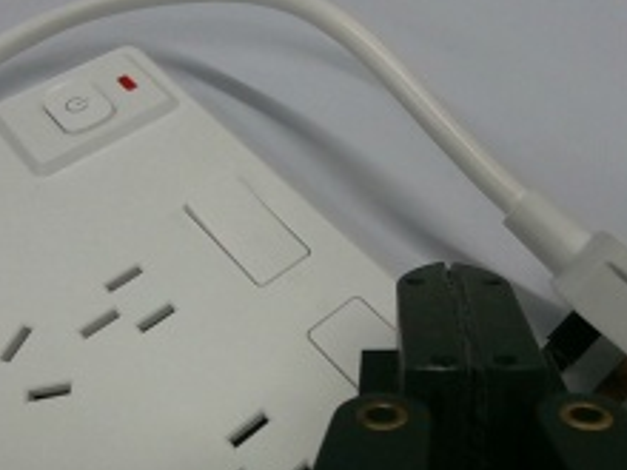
What depth does the camera see pixel (52, 212) at? -> 146mm
What's the distance to pixel (75, 58) from the camera position? -> 222mm
Is pixel (548, 141) located more distant from the camera compared to pixel (92, 209)? -> Yes
Judge whether pixel (203, 47) lies more than 300mm away from the camera. -> No
